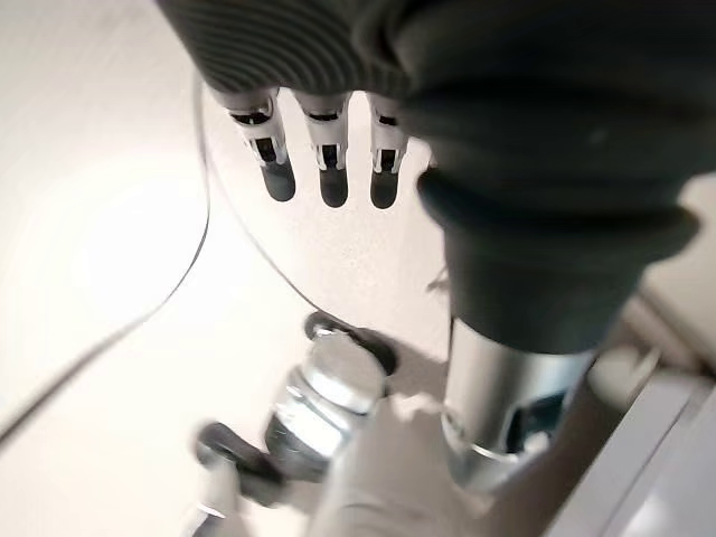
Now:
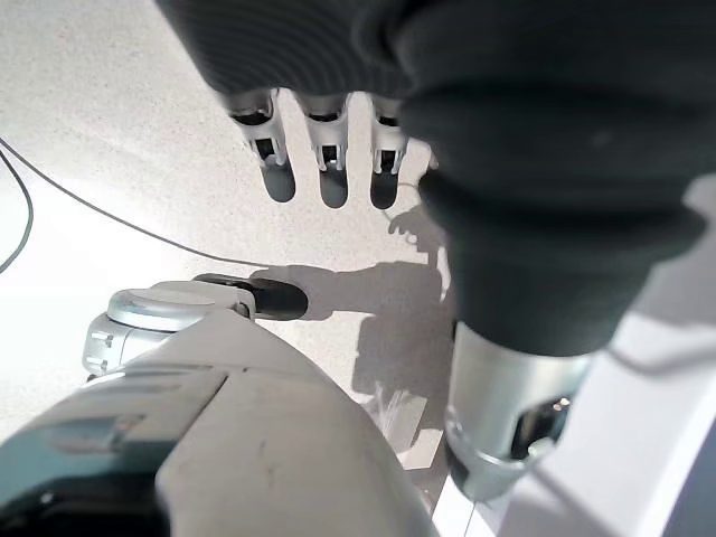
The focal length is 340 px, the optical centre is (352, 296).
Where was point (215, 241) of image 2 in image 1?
[345, 285]
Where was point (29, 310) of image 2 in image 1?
[193, 302]
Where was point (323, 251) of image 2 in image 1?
[433, 318]
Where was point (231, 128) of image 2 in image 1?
hidden
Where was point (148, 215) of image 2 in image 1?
[301, 252]
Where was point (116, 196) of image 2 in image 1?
[284, 231]
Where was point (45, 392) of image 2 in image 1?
[180, 371]
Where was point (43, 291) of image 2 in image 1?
[208, 290]
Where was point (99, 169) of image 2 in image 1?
[279, 208]
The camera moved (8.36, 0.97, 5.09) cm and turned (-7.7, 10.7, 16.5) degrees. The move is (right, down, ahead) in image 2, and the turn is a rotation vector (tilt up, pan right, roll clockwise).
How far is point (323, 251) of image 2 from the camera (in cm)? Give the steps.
Match in image 1: (433, 318)
Lens distortion: small
With the camera's turn undone = (433, 318) rotated by (7.7, -10.7, -16.5) degrees = (365, 258)
Parallax in x = 365 - 323 = 42 px
Pixels from centre = 365 - 352 = 13 px
Depth = (focal length · move right - pixels from centre · move ahead) / parallax = (340 · 8.36 - 13 · 5.09) / 42 = (2842.4 - 66.17) / 42 = 2776.23 / 42 = 66.1 cm
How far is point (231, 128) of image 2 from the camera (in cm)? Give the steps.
Match in image 1: hidden, so can't triangulate
Depth ≈ 60.2 cm
